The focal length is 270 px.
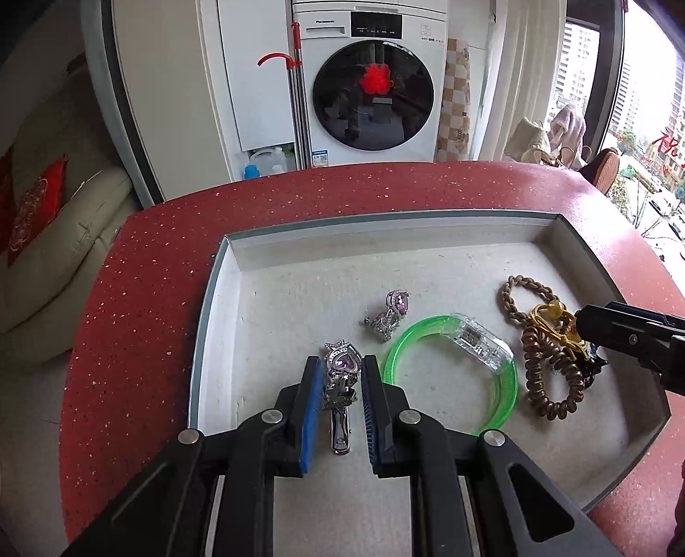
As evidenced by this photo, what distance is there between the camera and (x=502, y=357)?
0.129 metres

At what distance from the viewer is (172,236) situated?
0.798 ft

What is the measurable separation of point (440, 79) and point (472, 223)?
1096mm

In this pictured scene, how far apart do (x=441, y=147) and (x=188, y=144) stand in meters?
1.106

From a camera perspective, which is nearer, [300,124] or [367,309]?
[367,309]

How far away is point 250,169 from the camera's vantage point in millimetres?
969

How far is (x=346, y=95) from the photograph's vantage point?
0.890 metres

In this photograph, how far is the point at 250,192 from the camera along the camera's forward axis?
0.925ft

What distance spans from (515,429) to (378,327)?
10.2 centimetres

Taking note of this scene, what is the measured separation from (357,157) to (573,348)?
1.140m

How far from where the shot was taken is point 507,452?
53 millimetres

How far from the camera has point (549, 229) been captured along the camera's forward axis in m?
0.202

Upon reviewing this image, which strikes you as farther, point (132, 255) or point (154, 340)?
point (132, 255)

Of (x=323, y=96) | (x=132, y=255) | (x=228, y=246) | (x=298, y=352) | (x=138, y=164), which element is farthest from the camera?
(x=323, y=96)

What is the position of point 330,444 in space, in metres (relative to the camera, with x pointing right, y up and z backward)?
(-0.006, -0.081, -0.118)

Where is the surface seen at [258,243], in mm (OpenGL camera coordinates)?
(-58, 24, -183)

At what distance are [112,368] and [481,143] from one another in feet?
4.955

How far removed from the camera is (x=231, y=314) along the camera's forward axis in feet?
0.552

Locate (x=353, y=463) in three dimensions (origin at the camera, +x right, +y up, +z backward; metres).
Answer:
(0.006, -0.089, -0.111)

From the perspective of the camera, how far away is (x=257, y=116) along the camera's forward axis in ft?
3.020

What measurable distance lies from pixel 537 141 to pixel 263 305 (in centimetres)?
86.3

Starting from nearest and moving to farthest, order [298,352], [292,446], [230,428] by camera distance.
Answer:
1. [292,446]
2. [230,428]
3. [298,352]

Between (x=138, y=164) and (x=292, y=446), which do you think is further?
(x=138, y=164)
